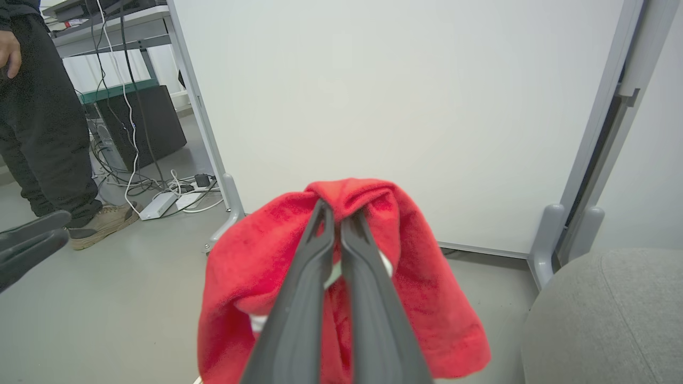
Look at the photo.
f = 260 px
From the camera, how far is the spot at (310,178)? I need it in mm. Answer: 773 millimetres
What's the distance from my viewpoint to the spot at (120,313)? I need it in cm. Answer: 71 centimetres
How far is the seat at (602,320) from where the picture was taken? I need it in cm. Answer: 27 centimetres
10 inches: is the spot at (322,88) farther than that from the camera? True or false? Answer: True
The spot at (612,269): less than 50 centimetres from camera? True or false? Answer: True
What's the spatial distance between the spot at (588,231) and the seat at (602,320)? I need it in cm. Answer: 43 centimetres
